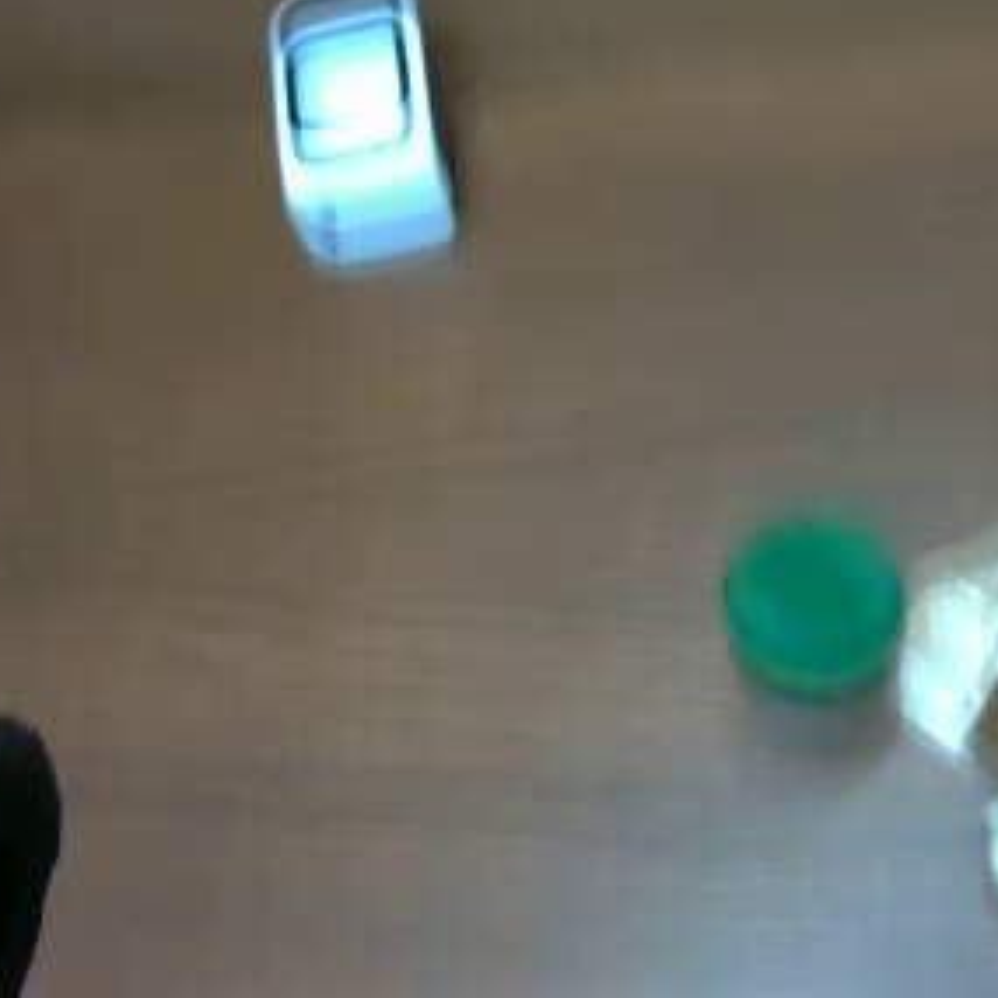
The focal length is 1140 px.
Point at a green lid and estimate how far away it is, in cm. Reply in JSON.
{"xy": [814, 579], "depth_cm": 40.9}
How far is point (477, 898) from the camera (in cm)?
45.2
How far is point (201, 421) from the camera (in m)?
0.626
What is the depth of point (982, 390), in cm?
53.3
